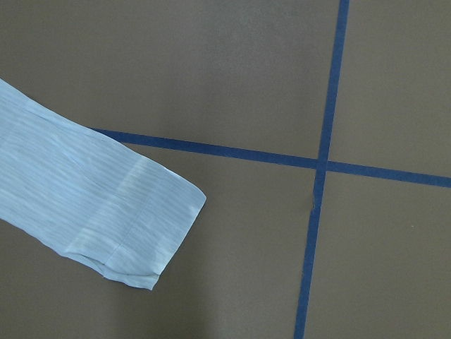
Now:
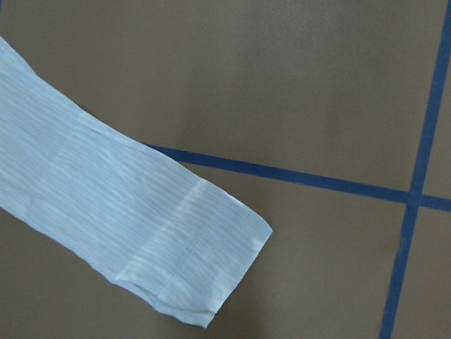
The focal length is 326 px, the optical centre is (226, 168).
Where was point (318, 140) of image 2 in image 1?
[242, 119]
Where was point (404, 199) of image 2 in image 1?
[314, 165]
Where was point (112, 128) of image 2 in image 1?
[58, 114]
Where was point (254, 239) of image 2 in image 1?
[191, 207]
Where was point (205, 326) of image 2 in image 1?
[151, 288]
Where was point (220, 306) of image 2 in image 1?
[163, 268]
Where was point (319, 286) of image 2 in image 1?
[249, 244]
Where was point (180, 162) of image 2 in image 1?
[123, 143]
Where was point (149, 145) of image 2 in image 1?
[94, 129]
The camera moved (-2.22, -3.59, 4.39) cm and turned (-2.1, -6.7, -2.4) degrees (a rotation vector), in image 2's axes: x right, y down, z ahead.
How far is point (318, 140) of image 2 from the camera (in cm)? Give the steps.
In image 1: (242, 119)
Lens distortion: small
Corrected for the turn = (242, 119) rotated by (2.1, 6.7, 2.4) degrees = (283, 108)
Shift in x = 283 − 318 = -35 px
Pixels from centre = 283 − 226 = 57 px
Depth = (focal length × move right − pixels from centre × move ahead) ÷ shift = (326 × (-2.22) − 57 × 4.39) ÷ (-35) = (-723.72 − 250.23) ÷ (-35) = -973.95 ÷ (-35) = 27.8 cm
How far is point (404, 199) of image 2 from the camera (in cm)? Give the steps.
In image 1: (314, 165)
Lens distortion: small
Corrected for the turn = (314, 165) rotated by (2.1, 6.7, 2.4) degrees = (357, 157)
Shift in x = 357 − 404 = -47 px
Pixels from centre = 357 − 226 = 131 px
Depth = (focal length × move right − pixels from centre × move ahead) ÷ shift = (326 × (-2.22) − 131 × 4.39) ÷ (-47) = (-723.72 − 575.09) ÷ (-47) = -1298.81 ÷ (-47) = 27.6 cm
